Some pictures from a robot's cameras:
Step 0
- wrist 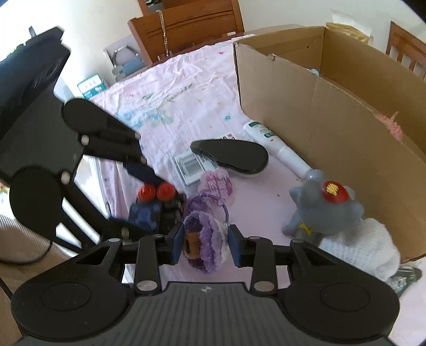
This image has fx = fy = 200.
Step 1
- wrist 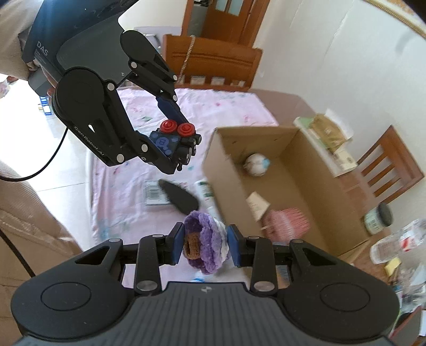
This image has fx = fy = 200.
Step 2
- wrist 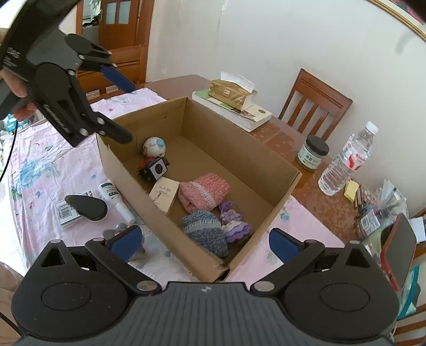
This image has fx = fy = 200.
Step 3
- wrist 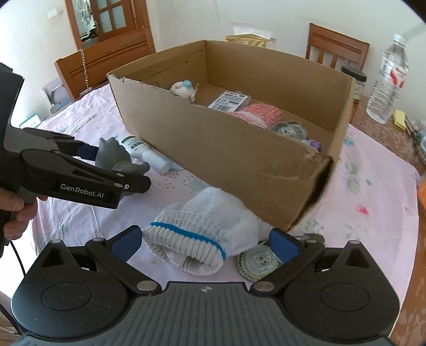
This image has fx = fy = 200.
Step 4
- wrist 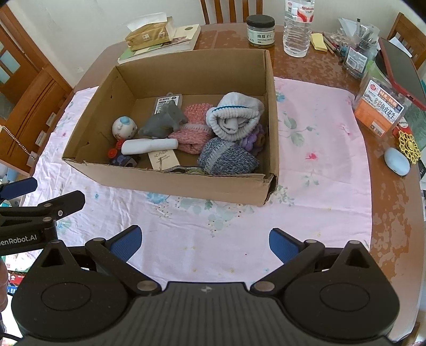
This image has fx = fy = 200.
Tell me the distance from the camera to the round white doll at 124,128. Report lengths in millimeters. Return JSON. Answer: {"estimate_mm": 322}
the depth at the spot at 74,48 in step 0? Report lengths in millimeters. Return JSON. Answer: {"estimate_mm": 1079}
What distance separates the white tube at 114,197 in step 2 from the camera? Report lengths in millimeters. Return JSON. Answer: {"estimate_mm": 309}
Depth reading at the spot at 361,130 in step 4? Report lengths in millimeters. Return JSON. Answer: {"estimate_mm": 277}
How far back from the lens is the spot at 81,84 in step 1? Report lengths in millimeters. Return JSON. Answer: {"estimate_mm": 106}
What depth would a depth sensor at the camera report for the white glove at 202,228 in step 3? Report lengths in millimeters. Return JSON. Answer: {"estimate_mm": 140}
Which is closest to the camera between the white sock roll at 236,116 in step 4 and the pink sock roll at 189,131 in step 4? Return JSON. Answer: {"estimate": "white sock roll"}
